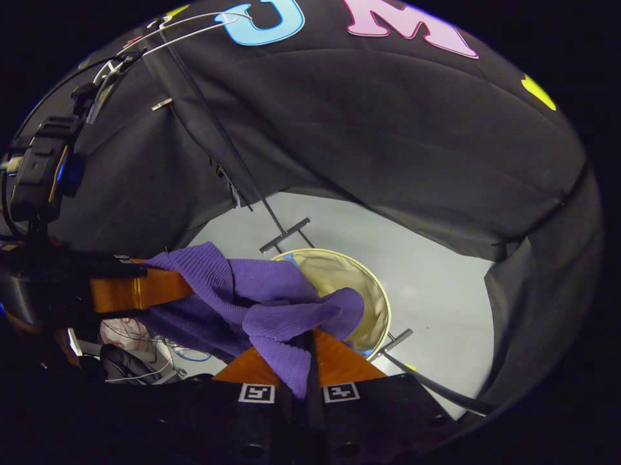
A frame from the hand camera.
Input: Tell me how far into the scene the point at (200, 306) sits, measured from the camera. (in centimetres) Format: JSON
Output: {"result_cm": 15.1}
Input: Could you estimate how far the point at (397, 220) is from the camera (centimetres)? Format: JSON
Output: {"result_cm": 90.1}
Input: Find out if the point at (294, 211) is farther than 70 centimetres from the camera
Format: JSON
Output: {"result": true}
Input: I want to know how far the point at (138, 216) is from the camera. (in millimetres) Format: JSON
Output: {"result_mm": 882}
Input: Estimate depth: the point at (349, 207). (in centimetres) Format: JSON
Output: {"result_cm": 107.4}
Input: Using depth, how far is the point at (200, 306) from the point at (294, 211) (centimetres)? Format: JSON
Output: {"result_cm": 100.6}
